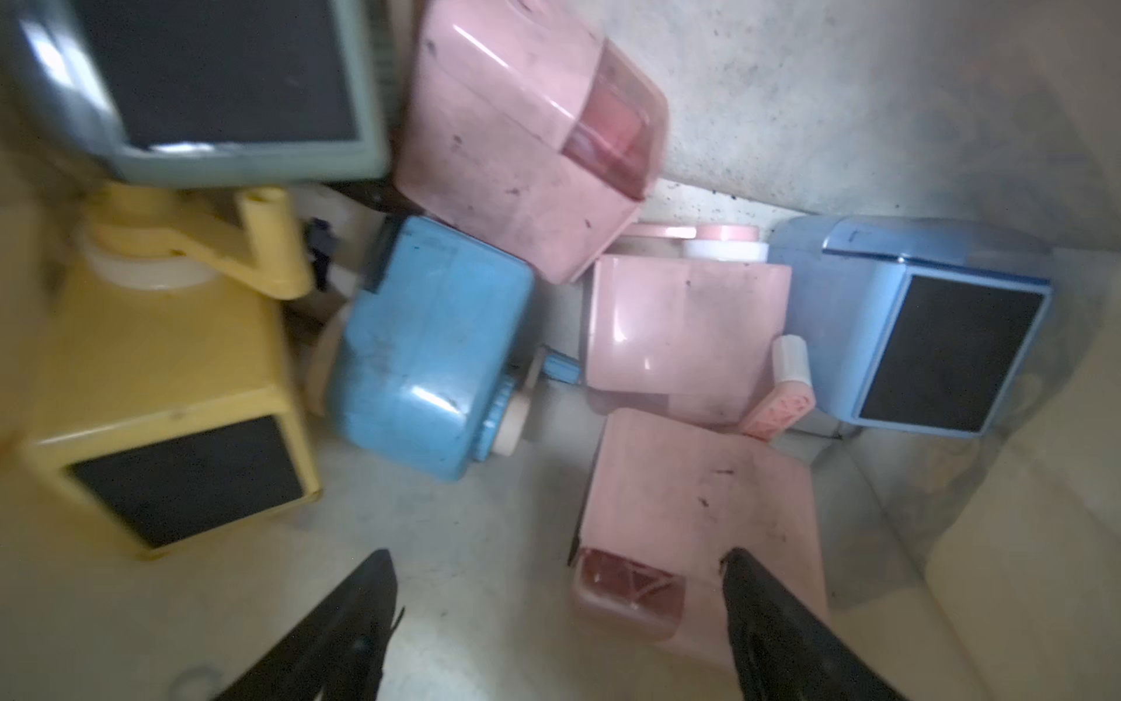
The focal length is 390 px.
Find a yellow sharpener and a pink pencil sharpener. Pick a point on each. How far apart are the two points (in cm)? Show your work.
Yellow sharpener: at (169, 434), depth ≈ 9.0 cm
Pink pencil sharpener: at (539, 120), depth ≈ 10.9 cm
Offset in the image plane ≈ 11.4 cm
Depth offset = 10.9 - 9.0 = 1.9 cm
Straight-line distance = √(offset in the image plane² + depth offset²) = √(11.4² + 1.9²) = 11.6 cm
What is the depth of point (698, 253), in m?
0.15
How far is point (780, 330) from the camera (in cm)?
15.0
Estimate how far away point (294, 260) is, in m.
0.10
